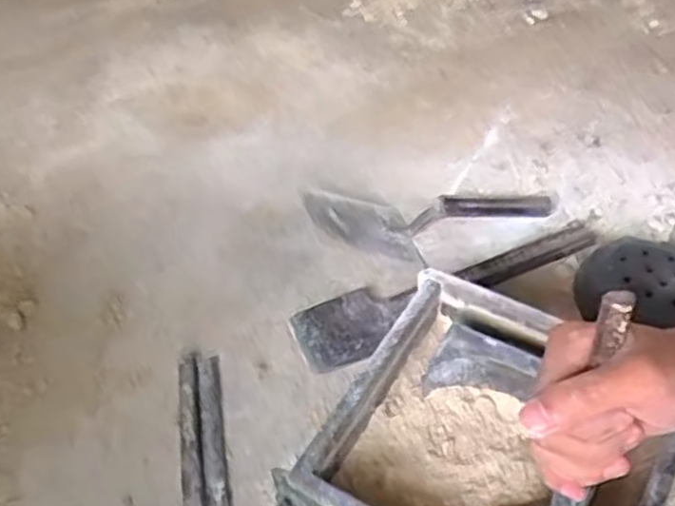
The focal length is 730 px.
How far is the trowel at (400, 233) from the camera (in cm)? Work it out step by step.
Endpoints: (303, 204), (554, 211)
Real size ≈ 28.0 cm
Size in pixels = √((554 − 303)² + (211 − 204)²) = 251 px
Depth = focal length × real size ÷ size in pixels = 730 × 28.0 ÷ 251 = 81.4 cm
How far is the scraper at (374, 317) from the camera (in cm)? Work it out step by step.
Endpoints: (300, 347), (596, 233)
Real size ≈ 33.8 cm
Size in pixels = √((596 − 300)² + (347 − 233)²) = 317 px
Depth = focal length × real size ÷ size in pixels = 730 × 33.8 ÷ 317 = 77.8 cm
